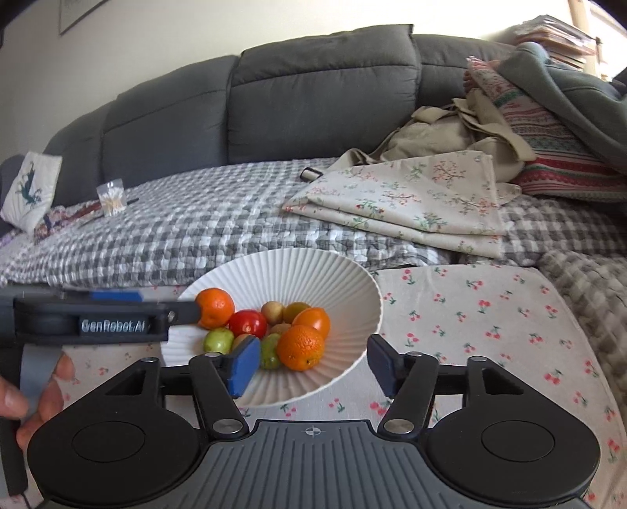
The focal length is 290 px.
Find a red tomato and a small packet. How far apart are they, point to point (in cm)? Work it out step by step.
Red tomato: at (247, 322), depth ~ 26.8 cm
Small packet: at (111, 197), depth ~ 56.8 cm
Gap in the image plane ~ 48.3 cm
Depth gap = 56.8 - 26.8 = 30.0 cm
Total distance = sqrt(gap in the image plane**2 + depth gap**2) = sqrt(48.3**2 + 30.0**2) = 56.9 cm
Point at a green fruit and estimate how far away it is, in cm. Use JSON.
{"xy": [218, 340], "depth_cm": 24.3}
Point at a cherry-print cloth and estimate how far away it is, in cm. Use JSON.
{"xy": [489, 313], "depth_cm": 25.9}
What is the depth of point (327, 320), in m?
0.257
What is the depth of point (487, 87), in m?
0.452
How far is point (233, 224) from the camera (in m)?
0.422
